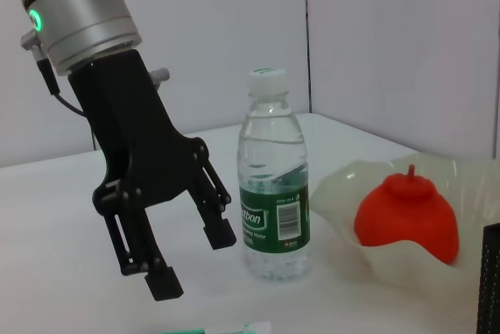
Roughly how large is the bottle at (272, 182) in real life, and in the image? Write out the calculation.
Actual size ≈ 18.0 cm
Opposite edges: (267, 69), (278, 280)
Apparent size = √((278 − 267)² + (280 − 69)²) = 211 px
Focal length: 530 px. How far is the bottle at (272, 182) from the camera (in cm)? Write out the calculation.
Depth = focal length × actual size / apparent size = 530 × 18.0 / 211 = 45.2 cm
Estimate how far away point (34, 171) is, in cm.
77.8
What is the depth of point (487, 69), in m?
0.629
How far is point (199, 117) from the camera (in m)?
0.916
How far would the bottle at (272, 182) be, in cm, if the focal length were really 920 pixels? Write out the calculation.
Depth = focal length × actual size / apparent size = 920 × 18.0 / 211 = 78.5 cm
